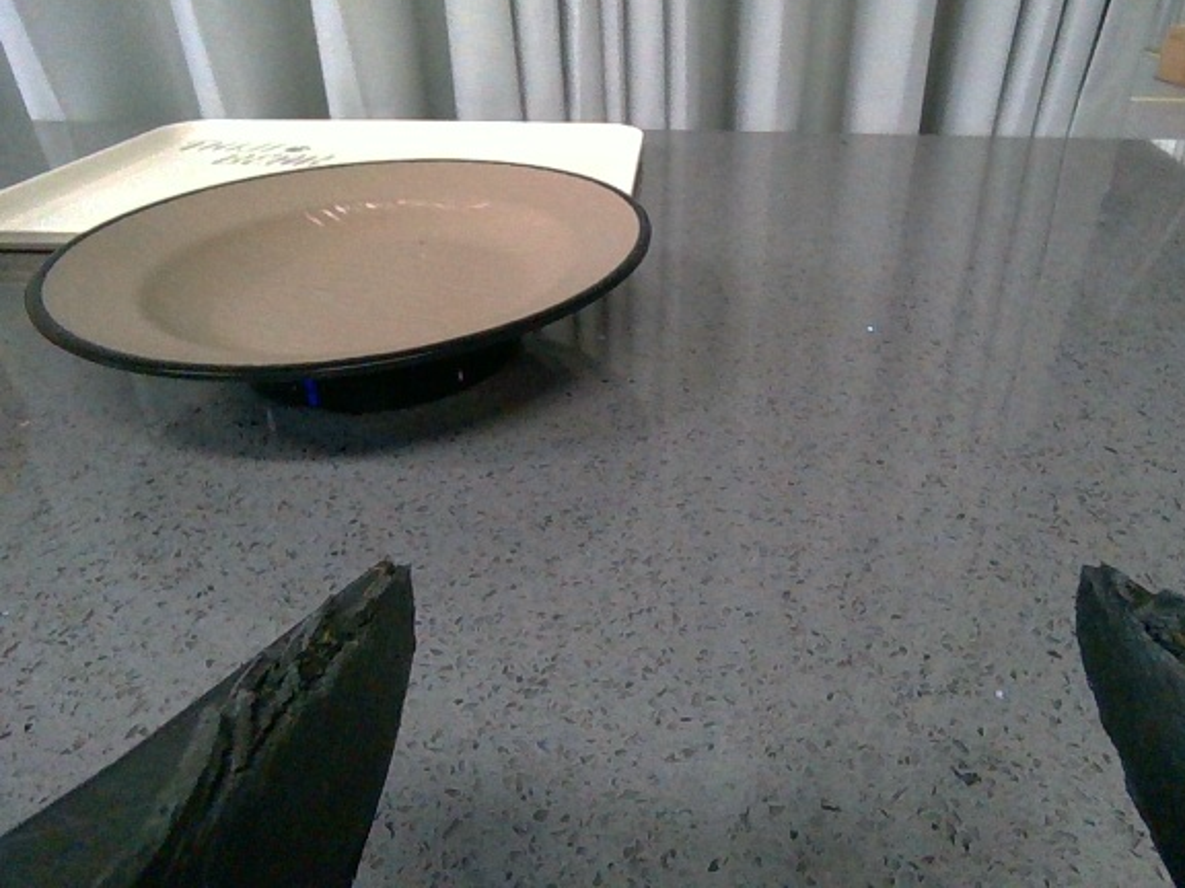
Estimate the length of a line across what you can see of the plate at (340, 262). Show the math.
Actual size ~ 20.8 cm
Edges: (27, 298), (625, 277)
Apparent size = sqrt((625 - 27)**2 + (298 - 277)**2) = 598 px
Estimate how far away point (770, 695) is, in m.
0.195
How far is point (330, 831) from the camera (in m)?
0.082
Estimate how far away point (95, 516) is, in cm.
25.6
